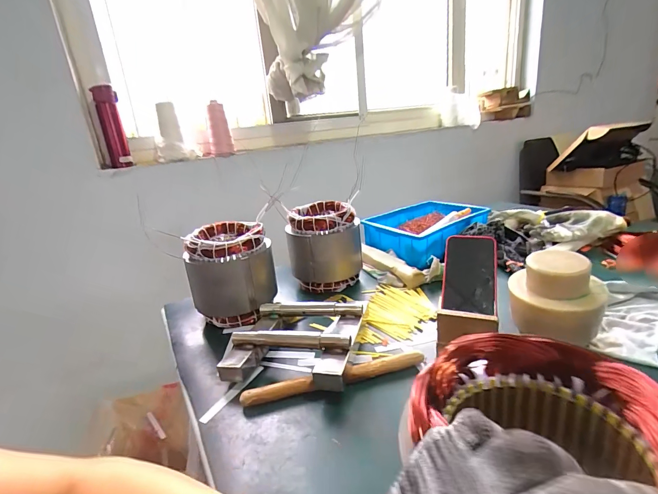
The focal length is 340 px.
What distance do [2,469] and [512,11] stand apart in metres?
2.459

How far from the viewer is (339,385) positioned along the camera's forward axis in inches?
16.27

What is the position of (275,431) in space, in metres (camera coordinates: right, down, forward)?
(-0.062, 0.216, 0.400)

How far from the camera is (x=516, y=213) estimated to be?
0.904 meters

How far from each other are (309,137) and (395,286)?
0.814m

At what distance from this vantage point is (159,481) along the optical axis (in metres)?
0.236

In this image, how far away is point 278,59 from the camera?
1020mm

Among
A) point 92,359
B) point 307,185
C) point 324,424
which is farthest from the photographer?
point 307,185

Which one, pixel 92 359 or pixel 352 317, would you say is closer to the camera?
pixel 352 317

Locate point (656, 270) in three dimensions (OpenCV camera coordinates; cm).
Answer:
(61.0, 4.4, 64.8)

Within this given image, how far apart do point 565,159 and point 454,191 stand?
49.4cm

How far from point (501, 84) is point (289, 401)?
2227 mm

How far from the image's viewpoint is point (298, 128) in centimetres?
128.2

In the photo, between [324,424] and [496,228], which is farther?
[496,228]

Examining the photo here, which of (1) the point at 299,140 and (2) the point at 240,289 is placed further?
(1) the point at 299,140

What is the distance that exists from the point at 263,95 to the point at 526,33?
1577 mm

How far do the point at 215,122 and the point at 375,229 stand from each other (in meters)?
0.619

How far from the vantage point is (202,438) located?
0.408m

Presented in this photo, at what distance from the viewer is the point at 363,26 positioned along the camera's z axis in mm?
1511

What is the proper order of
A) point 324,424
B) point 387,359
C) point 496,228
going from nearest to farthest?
point 324,424
point 387,359
point 496,228

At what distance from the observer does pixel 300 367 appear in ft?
1.654

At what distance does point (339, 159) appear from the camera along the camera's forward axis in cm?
130.6

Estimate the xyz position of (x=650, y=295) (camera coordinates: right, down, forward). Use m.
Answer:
(0.531, 0.081, 0.574)
